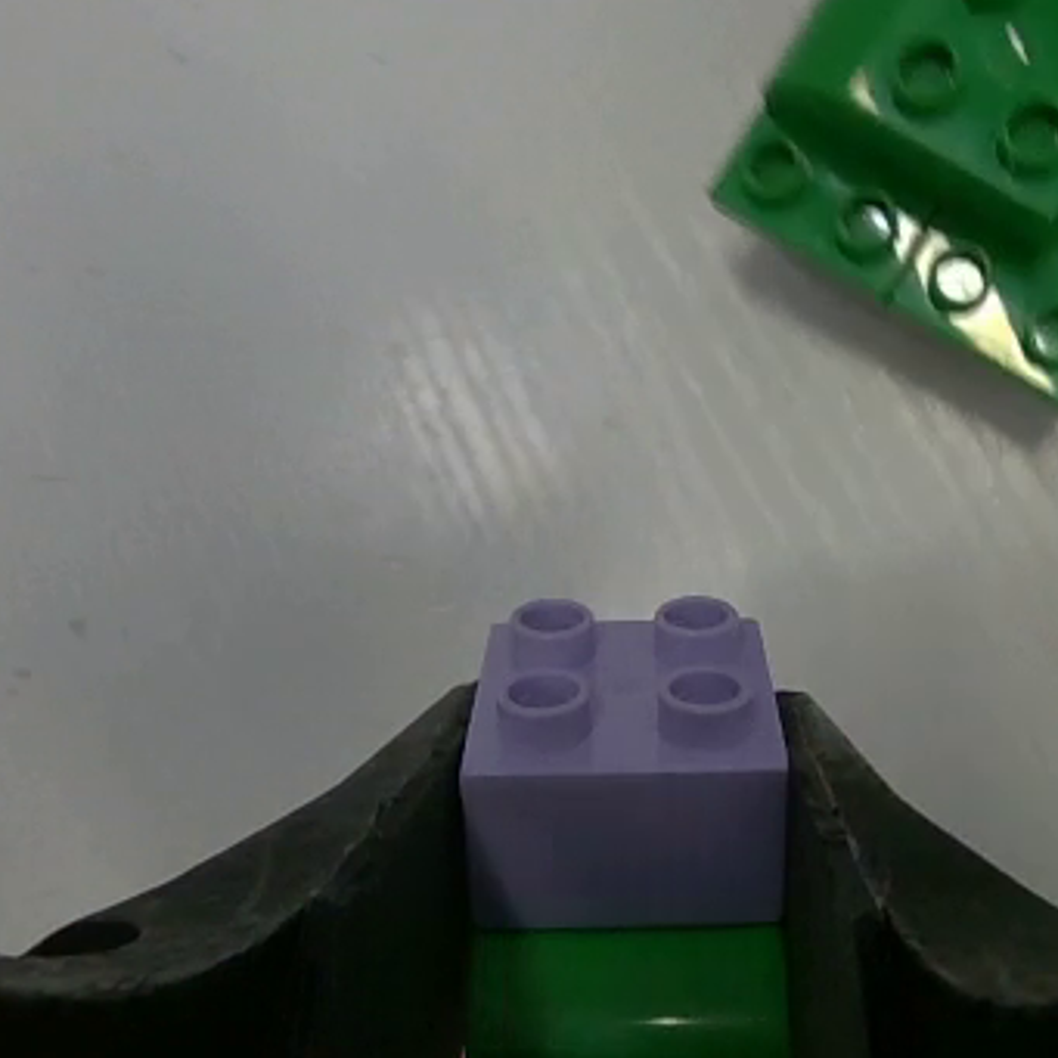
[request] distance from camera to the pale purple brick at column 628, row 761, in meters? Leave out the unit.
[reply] 0.121
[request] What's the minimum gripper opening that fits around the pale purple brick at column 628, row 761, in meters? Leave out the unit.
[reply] 0.032
